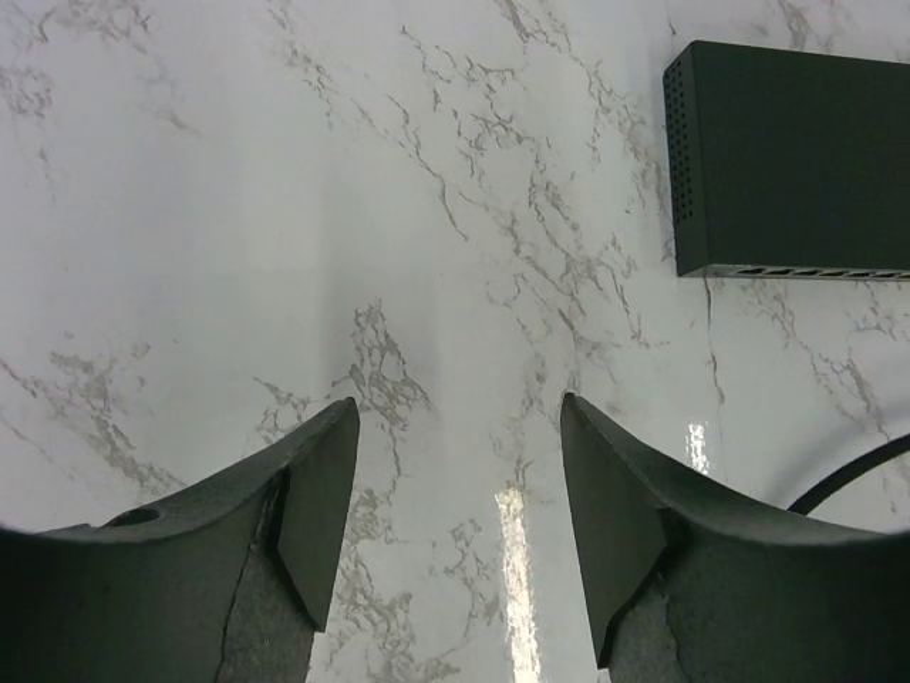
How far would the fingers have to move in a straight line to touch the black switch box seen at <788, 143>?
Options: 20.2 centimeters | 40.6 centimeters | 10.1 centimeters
20.2 centimeters
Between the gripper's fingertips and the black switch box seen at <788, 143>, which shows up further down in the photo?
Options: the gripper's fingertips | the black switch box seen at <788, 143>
the gripper's fingertips
